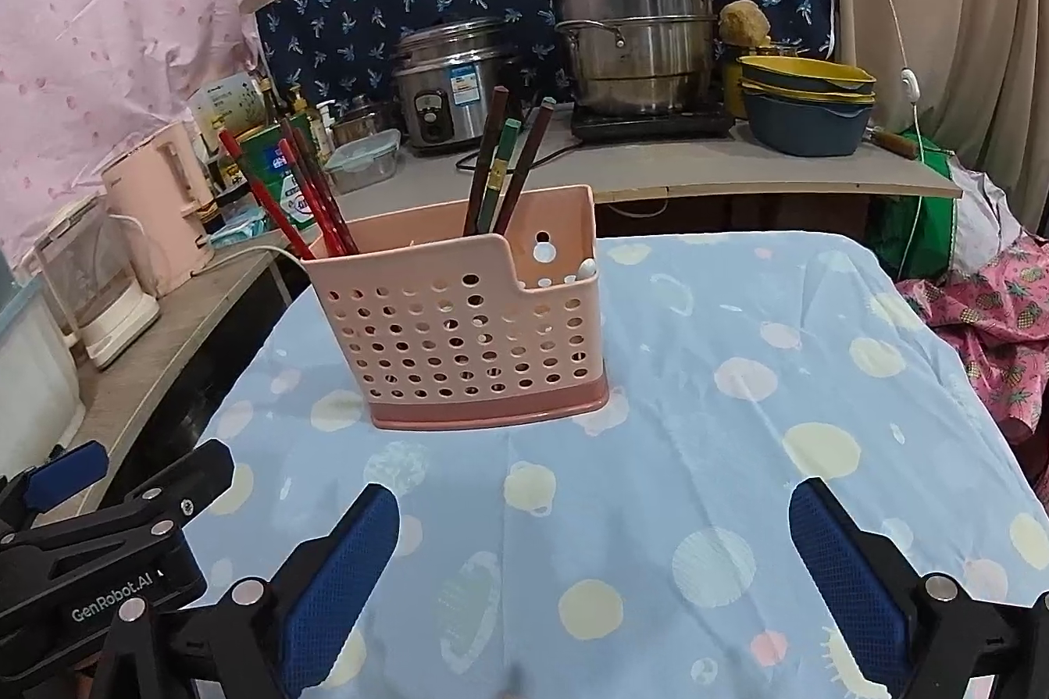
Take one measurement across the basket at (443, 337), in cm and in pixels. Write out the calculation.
Physical span: about 15.8 cm
Edge pixels: (445, 203), (476, 426)
Span in pixels = sqrt((476 - 445)^2 + (426 - 203)^2) = 225 px
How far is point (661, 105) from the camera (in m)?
0.740
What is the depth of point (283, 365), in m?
0.411
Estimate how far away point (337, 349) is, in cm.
42.3
